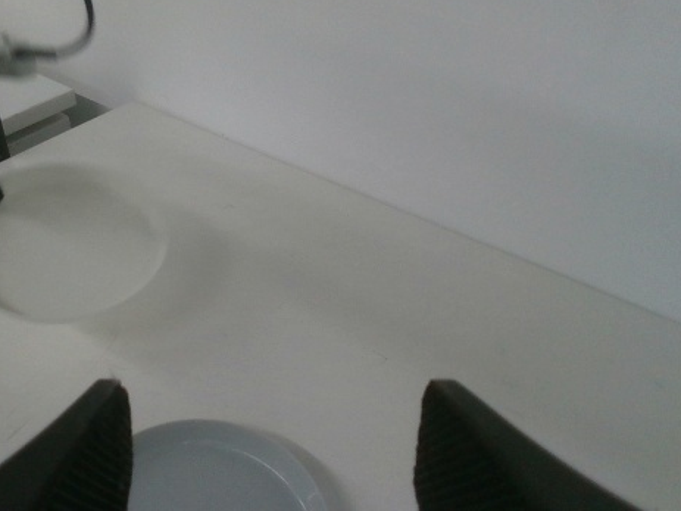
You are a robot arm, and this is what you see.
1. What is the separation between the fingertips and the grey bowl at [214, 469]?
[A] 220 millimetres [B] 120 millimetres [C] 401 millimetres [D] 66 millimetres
[C]
